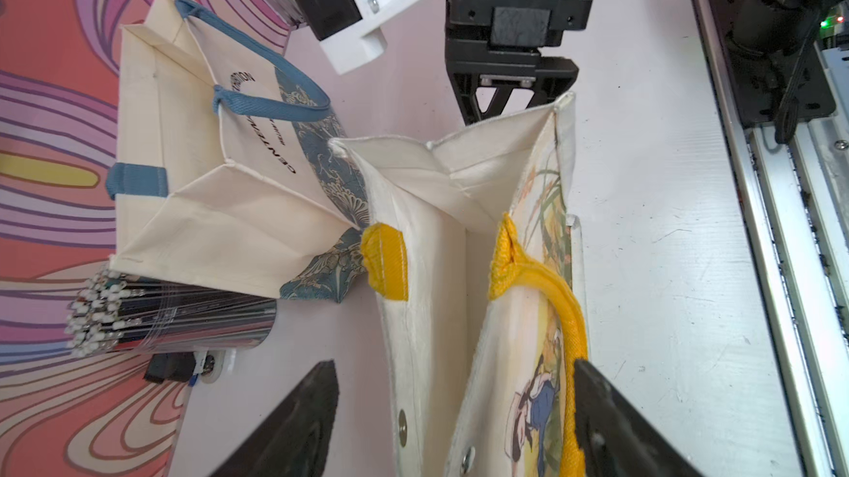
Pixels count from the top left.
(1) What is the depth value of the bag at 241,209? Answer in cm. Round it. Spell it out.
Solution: twenty-seven centimetres
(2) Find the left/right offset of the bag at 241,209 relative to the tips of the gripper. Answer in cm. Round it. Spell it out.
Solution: left by seventeen centimetres
